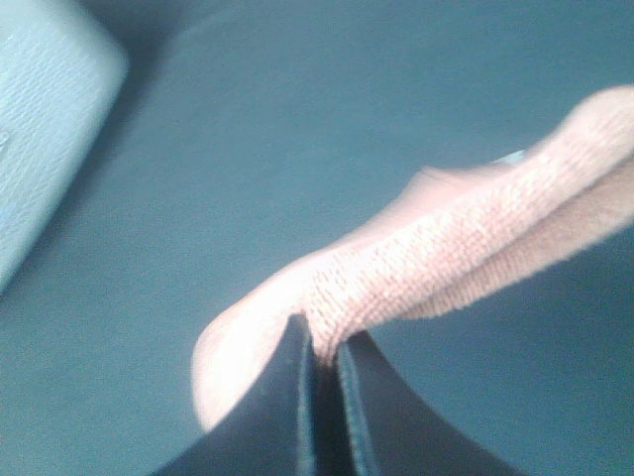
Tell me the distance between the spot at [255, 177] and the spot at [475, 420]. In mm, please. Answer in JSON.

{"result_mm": 288}

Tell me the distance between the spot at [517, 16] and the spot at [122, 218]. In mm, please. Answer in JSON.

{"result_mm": 434}

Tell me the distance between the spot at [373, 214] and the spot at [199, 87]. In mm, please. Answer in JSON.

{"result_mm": 250}

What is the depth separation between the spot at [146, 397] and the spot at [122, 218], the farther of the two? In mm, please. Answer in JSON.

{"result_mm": 70}

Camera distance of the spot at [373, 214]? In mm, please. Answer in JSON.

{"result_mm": 439}

